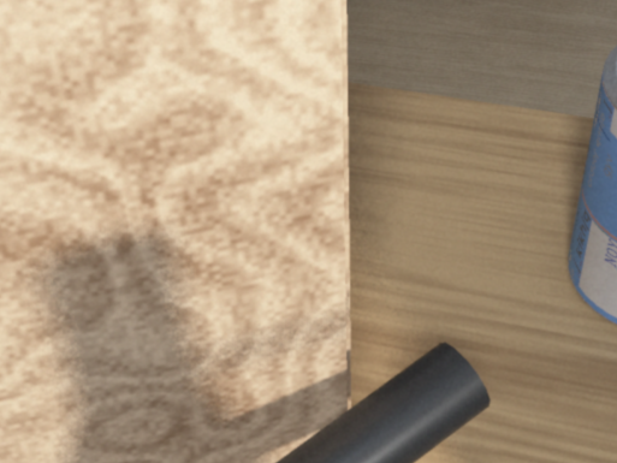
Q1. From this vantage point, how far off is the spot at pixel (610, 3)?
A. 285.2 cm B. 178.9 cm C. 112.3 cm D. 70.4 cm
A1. B

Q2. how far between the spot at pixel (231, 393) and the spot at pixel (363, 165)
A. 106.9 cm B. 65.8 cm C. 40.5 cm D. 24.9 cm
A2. D

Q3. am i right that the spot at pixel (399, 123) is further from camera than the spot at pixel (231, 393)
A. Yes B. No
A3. A

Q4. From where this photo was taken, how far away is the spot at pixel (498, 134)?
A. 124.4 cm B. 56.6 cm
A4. B

